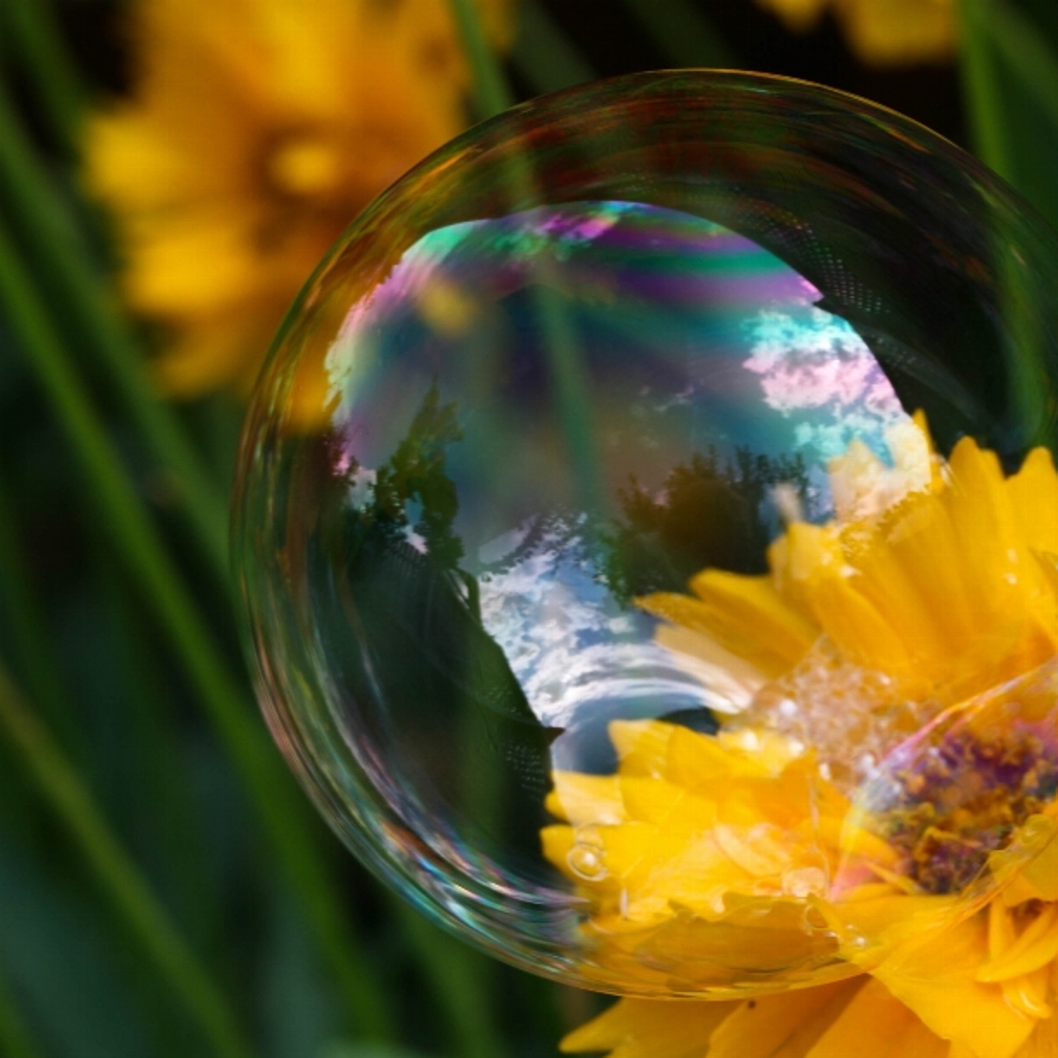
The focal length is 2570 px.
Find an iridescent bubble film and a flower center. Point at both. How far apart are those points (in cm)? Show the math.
Iridescent bubble film: at (698, 530), depth ≈ 14.9 cm
Flower center: at (970, 783), depth ≈ 15.3 cm
Difference in the image plane ≈ 2.2 cm
Depth difference = 15.3 - 14.9 = 0.4 cm
Total distance = √(difference in the image plane² + depth difference²) = √(2.2² + 0.4²) = 2.2 cm
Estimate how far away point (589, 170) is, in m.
0.160
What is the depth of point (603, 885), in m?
0.149
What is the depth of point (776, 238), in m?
0.154
